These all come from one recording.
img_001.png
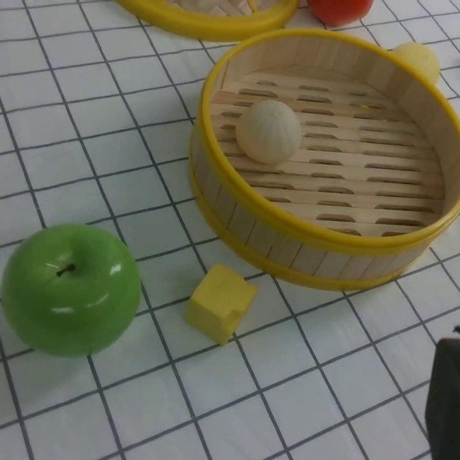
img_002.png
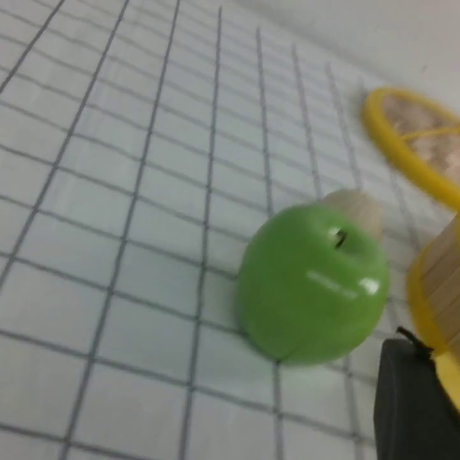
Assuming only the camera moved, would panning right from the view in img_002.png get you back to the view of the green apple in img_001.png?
yes
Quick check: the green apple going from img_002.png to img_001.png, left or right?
left
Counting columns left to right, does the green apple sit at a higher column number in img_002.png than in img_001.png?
yes
